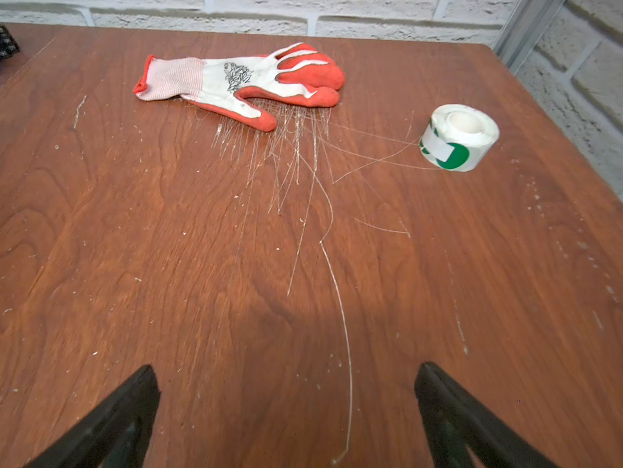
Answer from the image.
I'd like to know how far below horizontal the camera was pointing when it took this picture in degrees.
About 56 degrees.
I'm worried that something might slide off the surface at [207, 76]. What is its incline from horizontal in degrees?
About 7 degrees.
